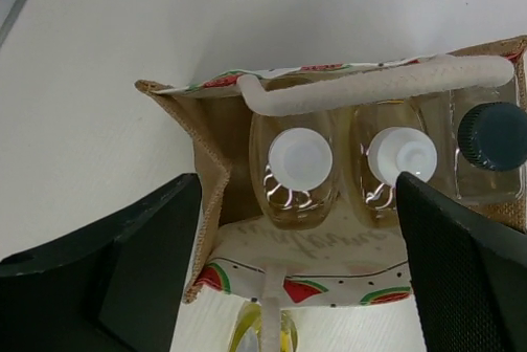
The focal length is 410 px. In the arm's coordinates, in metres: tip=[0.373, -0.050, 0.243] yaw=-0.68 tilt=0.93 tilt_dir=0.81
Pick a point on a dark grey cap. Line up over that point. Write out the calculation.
Dark grey cap: pixel (496, 135)
Spot straight below the gripper: (285, 176)
Error right in the picture ≈ 0.105 m
Error up in the picture ≈ 0.019 m
Picture right, in the arm's axes = (cos(yaw), sin(yaw)) = (cos(-0.68), sin(-0.68)) = (0.778, -0.629)
Picture up, in the arm's axes = (-sin(yaw), cos(yaw)) = (0.629, 0.778)
Move = error right * picture right + error up * picture up = 0.105 * (0.778, -0.629) + 0.019 * (0.629, 0.778) = (0.094, -0.051) m
New position = tip + move = (0.373, -0.050) + (0.094, -0.051) = (0.467, -0.101) m
Length of the move = sqrt(0.094^2 + (-0.051)^2) = 0.107 m
Already lined up (within 0.02 m)? 0.107 >= 0.02, so no
